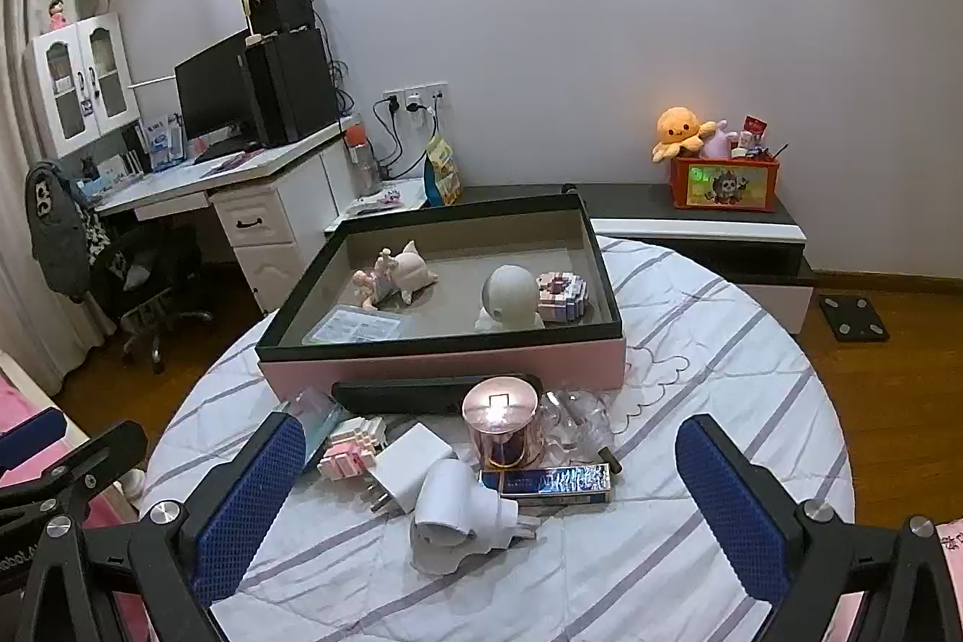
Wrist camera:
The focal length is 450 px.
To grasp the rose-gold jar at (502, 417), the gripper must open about 4.0 cm.
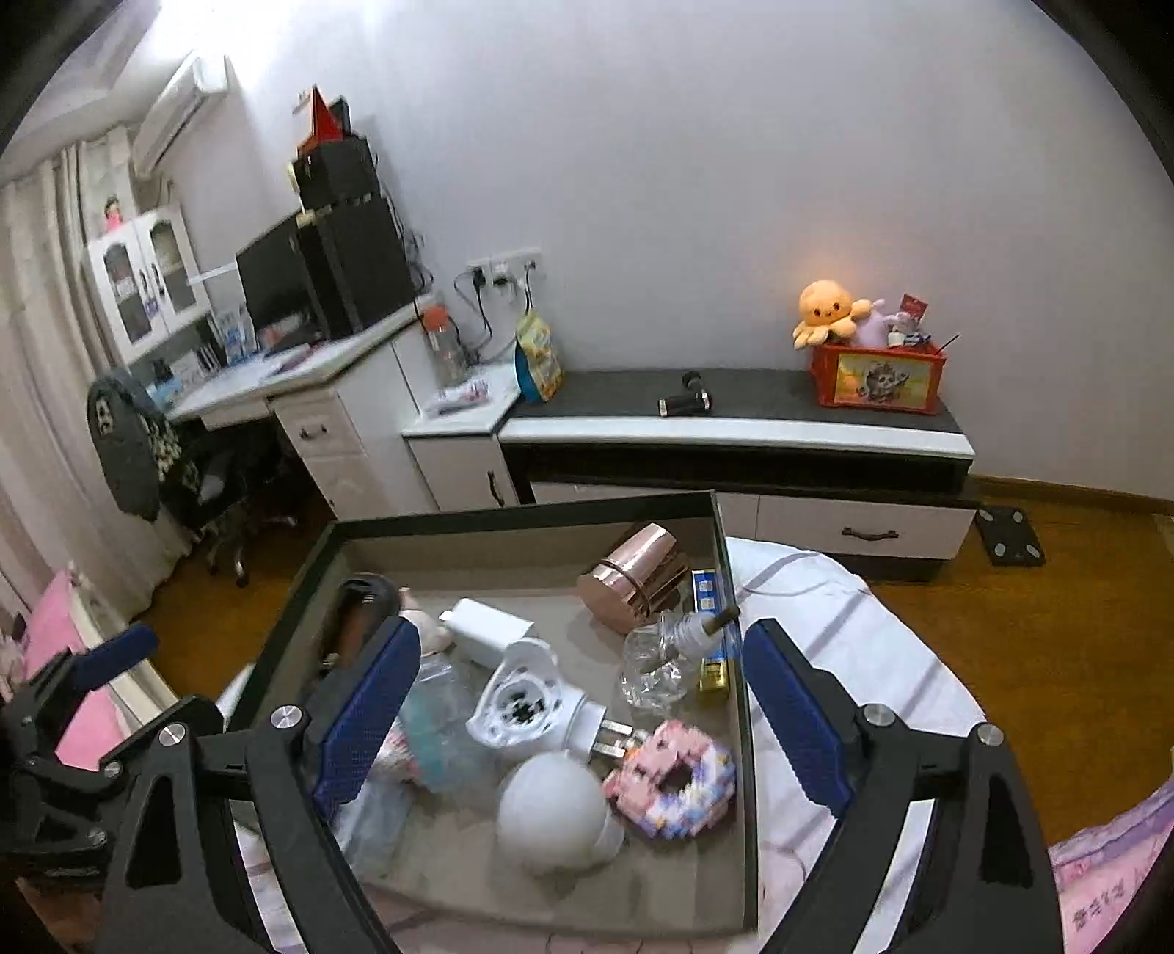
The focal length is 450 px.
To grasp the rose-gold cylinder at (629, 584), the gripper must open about 4.0 cm.
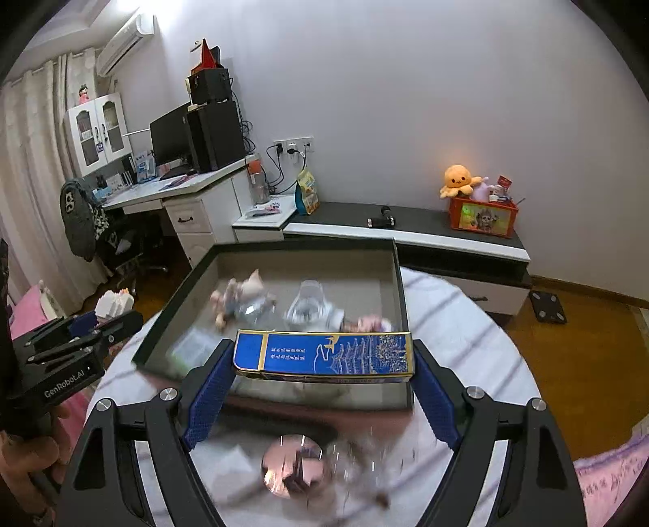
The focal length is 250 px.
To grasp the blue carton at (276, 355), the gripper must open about 2.1 cm.
